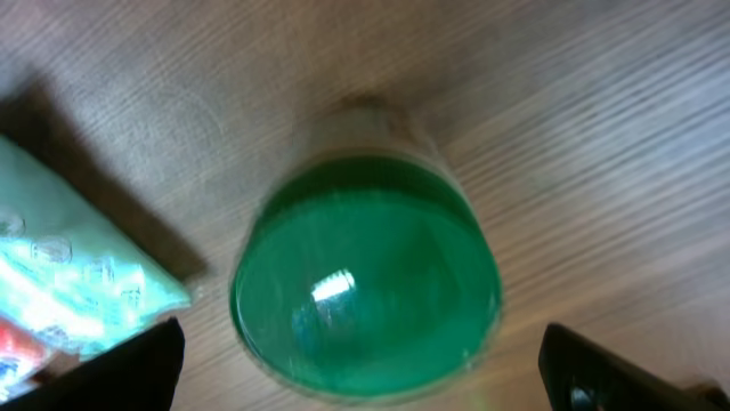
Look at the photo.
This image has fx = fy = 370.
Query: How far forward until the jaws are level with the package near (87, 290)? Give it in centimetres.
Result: Close to 5.5 centimetres.
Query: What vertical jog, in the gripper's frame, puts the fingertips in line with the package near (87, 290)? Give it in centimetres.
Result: Go 2.8 centimetres down.
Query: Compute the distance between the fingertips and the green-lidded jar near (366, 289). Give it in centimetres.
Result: The fingertips are 1.8 centimetres from the green-lidded jar.
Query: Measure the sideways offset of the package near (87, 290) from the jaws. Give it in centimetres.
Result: Something like 11.8 centimetres left.
